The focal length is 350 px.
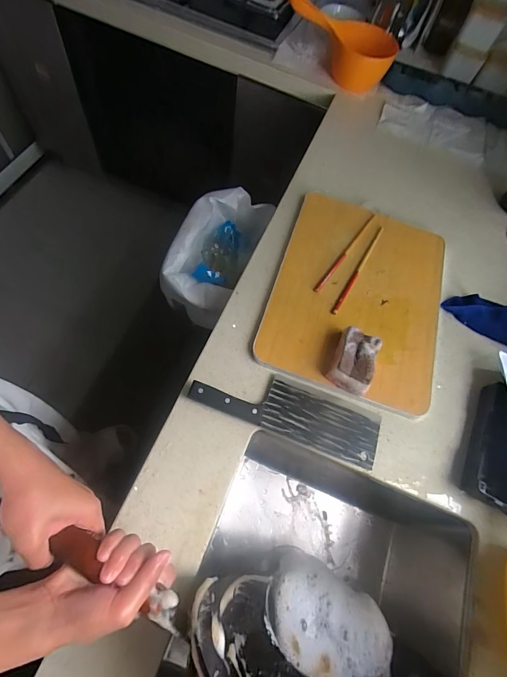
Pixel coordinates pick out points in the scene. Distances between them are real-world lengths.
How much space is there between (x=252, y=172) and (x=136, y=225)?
620 millimetres

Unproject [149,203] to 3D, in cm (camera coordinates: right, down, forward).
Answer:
(-46.8, -61.2, 157.4)

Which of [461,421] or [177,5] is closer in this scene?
[461,421]

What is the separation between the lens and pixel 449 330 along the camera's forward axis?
0.649 meters

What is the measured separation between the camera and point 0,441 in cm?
31.1

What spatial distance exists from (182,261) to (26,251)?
1.256 metres

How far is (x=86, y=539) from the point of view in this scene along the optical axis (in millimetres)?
334

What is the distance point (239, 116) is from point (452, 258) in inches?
33.08

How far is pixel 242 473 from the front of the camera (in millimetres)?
702

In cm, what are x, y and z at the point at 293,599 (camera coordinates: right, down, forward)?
(5.6, 36.0, 49.6)

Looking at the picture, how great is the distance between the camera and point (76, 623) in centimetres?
29.9

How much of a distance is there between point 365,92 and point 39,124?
1.261 m

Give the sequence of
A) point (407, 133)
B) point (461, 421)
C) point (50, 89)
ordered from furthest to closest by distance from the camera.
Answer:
point (50, 89) > point (407, 133) > point (461, 421)

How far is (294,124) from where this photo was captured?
3.547 feet

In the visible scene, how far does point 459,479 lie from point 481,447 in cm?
6.2

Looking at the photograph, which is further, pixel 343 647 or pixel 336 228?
pixel 336 228

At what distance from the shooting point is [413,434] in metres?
0.561

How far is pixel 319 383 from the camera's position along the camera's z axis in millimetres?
561

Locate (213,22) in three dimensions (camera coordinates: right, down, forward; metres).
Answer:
(-0.112, -0.897, 0.978)

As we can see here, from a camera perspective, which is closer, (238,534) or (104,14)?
(238,534)

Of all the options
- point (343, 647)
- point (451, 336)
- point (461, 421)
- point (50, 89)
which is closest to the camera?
point (343, 647)

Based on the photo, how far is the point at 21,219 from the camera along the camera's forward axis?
154.5 cm

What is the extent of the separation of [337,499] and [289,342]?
0.359m
